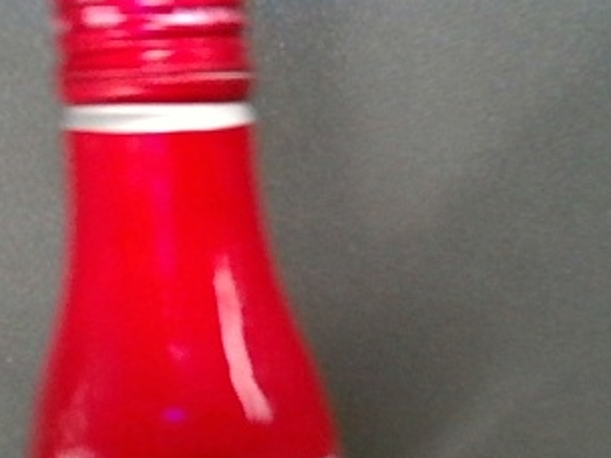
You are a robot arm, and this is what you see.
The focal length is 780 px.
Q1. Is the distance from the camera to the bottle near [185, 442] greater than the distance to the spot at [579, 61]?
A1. no

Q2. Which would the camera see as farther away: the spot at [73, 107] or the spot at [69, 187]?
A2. That's the spot at [69, 187].

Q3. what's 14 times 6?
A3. 14 times 6 is 84.

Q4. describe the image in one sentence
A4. A blurry close-up of the upper part of a glossy red bottle with a white ring below its ridged red top, against a plain grey surface.

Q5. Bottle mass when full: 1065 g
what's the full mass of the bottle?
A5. The bottle's mass when full is 1065 g.

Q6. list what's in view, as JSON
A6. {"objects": ["bottle", "grey surface"]}

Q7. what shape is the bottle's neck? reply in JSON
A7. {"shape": "round neck that widens downward into sloping shoulders"}

